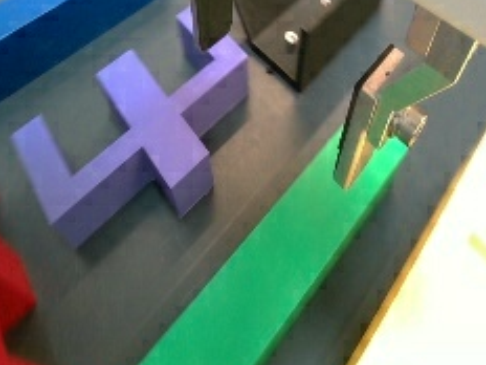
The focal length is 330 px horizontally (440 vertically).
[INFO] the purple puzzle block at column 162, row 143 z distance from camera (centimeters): 21.5
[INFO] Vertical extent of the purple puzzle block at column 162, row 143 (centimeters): 3.1
